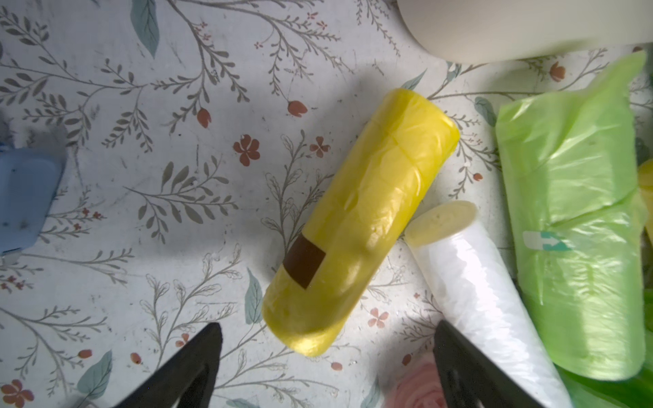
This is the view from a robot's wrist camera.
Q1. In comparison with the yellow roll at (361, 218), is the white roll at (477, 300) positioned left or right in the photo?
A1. right

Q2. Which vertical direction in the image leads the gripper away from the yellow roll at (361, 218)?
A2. down

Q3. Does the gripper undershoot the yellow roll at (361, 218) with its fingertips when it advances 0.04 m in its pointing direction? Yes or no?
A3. No

